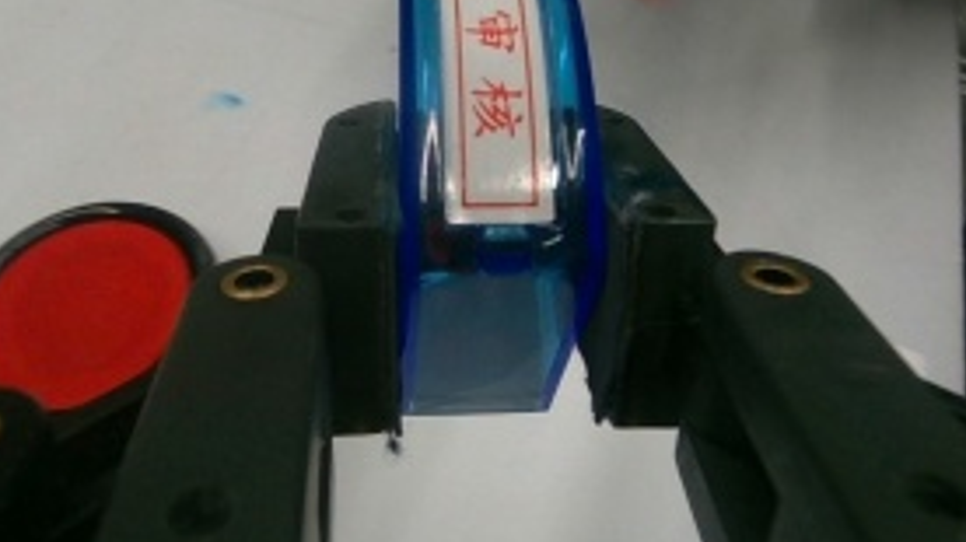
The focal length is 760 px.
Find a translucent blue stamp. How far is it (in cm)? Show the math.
Pixel: (498, 131)
Edge pixels: (400, 169), (600, 169)
Size in pixels = 600 − 400 = 200 px
Actual size ≈ 2.4 cm
Distance from the camera = focal length × actual size ÷ size in pixels = 760 × 2.4 ÷ 200 = 9.1 cm
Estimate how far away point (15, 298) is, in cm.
19.7
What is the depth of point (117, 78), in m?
0.262
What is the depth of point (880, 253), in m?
0.214
